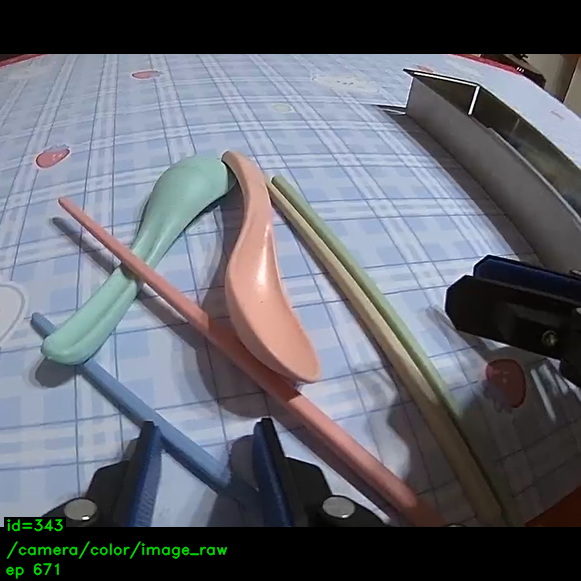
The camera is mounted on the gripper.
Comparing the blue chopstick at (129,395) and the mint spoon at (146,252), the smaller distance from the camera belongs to the blue chopstick.
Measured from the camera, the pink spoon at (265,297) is 14.3cm away.
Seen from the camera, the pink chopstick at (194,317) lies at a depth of 14.3cm.
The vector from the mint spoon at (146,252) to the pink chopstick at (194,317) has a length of 4.3cm.
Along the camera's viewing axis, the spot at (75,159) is 22.2cm out.
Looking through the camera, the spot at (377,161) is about 25.5cm away.
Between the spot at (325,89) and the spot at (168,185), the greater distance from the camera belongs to the spot at (325,89).
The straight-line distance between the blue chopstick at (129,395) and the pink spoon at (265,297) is 5.9cm.
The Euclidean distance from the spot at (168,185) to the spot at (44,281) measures 7.4cm.
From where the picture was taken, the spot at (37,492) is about 9.9cm away.
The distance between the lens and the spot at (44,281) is 15.5cm.
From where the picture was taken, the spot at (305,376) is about 12.5cm away.
